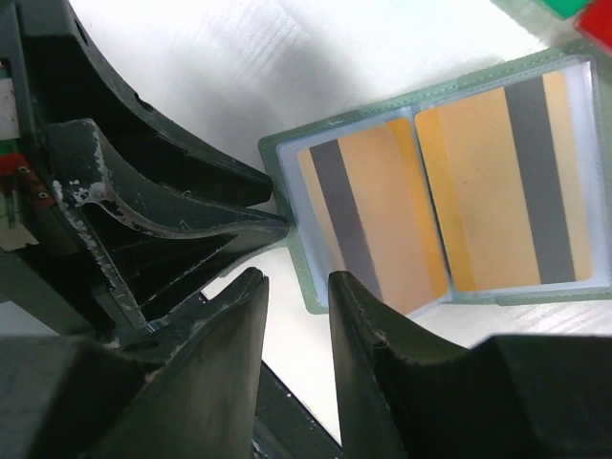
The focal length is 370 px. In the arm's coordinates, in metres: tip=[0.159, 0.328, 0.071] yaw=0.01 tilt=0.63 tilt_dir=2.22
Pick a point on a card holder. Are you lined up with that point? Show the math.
Card holder: at (462, 190)
Going straight down, the gripper lands at: (343, 235)
Error right in the image ≈ 0.053 m
Error up in the image ≈ 0.029 m
Image right, in the arm's axes = (cos(yaw), sin(yaw)) = (cos(0.01), sin(0.01)) = (1.000, 0.010)
Image up, in the arm's axes = (-sin(yaw), cos(yaw)) = (-0.010, 1.000)
Move = error right × image right + error up × image up = 0.053 × (1.000, 0.010) + 0.029 × (-0.010, 1.000) = (0.053, 0.030) m
Goal = tip + move = (0.159, 0.328) + (0.053, 0.030) = (0.212, 0.358) m
Length of the move = √(0.053² + 0.030²) = 0.061 m
Lined up (within 0.02 m)? 0.061 ≥ 0.02, so no
